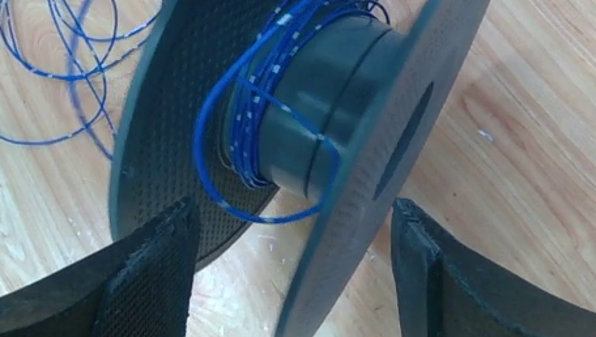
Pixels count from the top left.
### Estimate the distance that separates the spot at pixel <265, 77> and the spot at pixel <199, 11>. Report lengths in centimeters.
Around 3.4 cm, point to point.

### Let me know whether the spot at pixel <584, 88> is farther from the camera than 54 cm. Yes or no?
no

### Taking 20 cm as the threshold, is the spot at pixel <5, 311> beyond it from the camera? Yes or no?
no

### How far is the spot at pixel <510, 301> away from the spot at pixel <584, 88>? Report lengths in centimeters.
Roughly 29.2 cm in a straight line.

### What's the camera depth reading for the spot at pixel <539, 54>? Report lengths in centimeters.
Somewhere near 33.6 cm.

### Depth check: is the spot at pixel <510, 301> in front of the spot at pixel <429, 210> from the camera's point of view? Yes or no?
yes

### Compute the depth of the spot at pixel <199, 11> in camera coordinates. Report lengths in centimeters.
Looks like 15.3 cm.

